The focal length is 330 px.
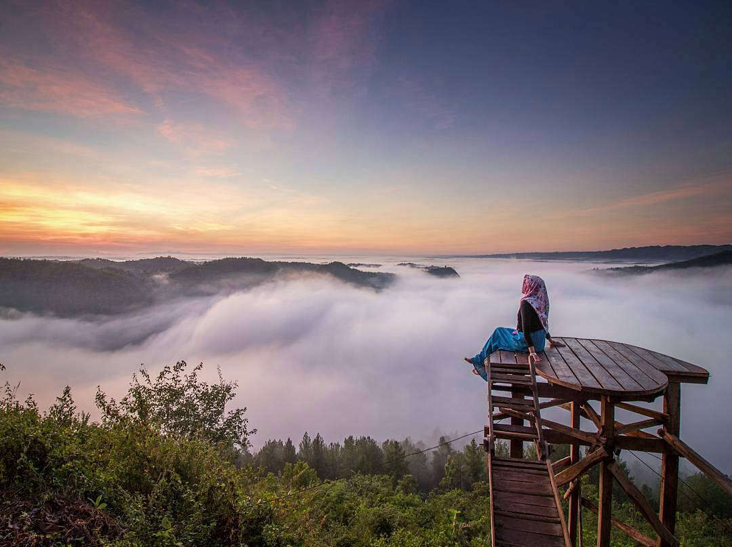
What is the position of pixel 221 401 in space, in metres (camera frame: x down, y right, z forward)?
(8.02, -9.02, 20.45)

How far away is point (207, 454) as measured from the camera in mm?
7035

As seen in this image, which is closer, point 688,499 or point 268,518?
point 268,518

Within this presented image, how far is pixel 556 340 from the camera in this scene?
281 inches

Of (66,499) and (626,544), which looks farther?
(626,544)

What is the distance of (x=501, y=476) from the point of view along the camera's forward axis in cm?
409

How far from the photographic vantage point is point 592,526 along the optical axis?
19828 mm

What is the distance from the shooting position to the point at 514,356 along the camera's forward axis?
5.89 metres

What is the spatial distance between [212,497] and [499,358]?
224 inches

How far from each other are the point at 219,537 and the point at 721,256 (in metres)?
93.2

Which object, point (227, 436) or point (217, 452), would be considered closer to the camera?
point (217, 452)

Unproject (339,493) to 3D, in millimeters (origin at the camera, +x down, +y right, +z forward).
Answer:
(14694, -1786, 21797)

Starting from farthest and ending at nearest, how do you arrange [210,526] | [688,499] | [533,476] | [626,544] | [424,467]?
[424,467] > [688,499] > [626,544] > [210,526] > [533,476]

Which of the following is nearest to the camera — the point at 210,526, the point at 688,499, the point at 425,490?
the point at 210,526

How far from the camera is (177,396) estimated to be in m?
19.0

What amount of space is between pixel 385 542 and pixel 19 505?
12.7 m

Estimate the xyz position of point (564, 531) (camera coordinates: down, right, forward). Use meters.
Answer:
(2.71, 2.08, 3.42)

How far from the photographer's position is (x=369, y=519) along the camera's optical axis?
1552cm

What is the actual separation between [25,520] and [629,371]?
28.7 ft

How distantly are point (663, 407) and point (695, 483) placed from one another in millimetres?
52123

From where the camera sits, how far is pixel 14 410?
5.61 metres

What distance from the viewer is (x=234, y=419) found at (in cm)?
2069

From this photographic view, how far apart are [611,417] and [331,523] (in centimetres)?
1517
